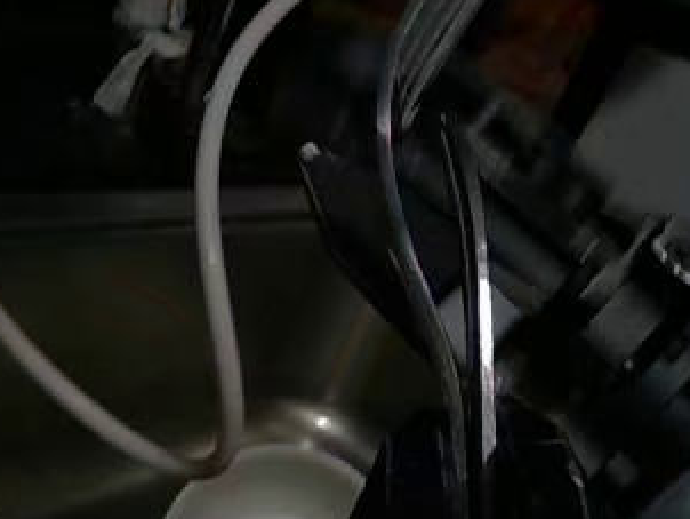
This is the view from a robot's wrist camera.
camera depth of point 101,126 (mm):
563
point 469,490 distance from viewpoint (mm):
89
point 403,506 range from camera (mm):
84
camera depth of point 85,273 (mm):
519
